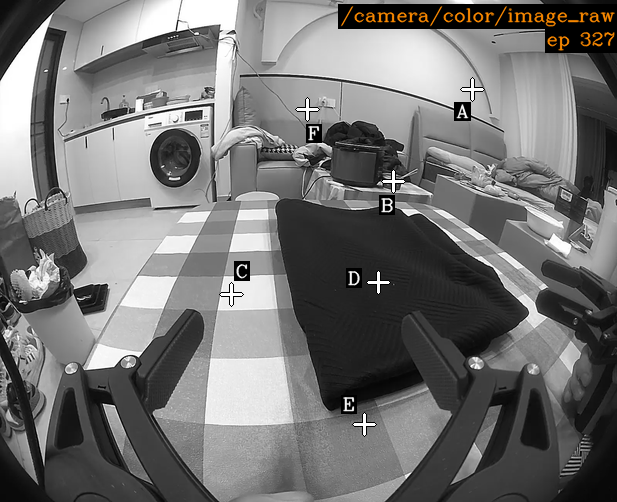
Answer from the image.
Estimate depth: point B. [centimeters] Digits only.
130
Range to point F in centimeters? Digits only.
273
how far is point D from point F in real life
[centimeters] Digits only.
299
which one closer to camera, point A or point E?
point E
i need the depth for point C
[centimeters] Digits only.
29
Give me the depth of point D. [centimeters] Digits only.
31
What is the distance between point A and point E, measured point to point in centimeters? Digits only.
483
